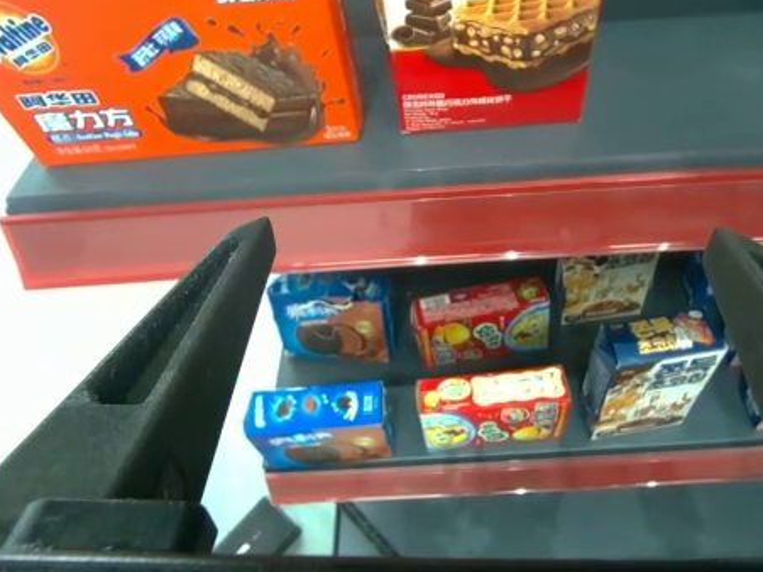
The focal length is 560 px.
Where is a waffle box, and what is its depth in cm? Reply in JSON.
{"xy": [488, 22], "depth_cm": 23.3}
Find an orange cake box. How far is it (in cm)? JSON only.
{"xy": [137, 61], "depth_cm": 23.3}
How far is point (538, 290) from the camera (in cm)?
58.9
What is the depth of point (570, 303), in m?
0.625
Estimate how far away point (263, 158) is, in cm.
27.0
